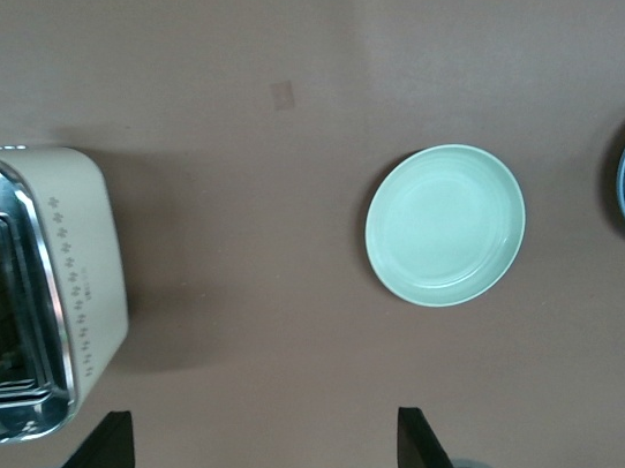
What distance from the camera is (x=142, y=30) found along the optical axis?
47.7 centimetres

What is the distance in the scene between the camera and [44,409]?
14.41 inches

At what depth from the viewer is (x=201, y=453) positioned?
596mm

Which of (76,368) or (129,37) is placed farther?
(129,37)

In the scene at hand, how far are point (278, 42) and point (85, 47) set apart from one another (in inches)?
8.13

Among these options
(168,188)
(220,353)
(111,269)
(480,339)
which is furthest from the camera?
(480,339)

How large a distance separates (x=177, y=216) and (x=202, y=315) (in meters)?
0.129

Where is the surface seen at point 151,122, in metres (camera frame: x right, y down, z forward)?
(-0.180, -0.125, 0.498)

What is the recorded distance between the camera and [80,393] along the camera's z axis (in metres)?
0.381

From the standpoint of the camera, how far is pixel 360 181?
0.540 meters

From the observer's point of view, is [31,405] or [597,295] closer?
[31,405]

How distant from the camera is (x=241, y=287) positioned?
1.809 ft

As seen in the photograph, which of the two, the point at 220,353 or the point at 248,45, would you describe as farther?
the point at 220,353

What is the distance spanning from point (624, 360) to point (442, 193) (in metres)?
0.379

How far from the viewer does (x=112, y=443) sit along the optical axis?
0.128 m

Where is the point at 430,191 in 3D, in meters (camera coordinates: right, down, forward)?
(0.142, -0.050, 0.546)

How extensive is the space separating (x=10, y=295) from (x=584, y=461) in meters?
0.788

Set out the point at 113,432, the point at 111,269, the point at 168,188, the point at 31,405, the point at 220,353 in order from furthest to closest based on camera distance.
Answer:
the point at 220,353, the point at 168,188, the point at 111,269, the point at 31,405, the point at 113,432

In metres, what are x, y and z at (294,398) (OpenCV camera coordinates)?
(-0.024, 0.222, 0.594)

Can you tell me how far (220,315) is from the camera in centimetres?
55.6

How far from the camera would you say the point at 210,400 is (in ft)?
1.903

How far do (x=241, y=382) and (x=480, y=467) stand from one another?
38.2 centimetres

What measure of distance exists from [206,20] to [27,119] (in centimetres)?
22.5
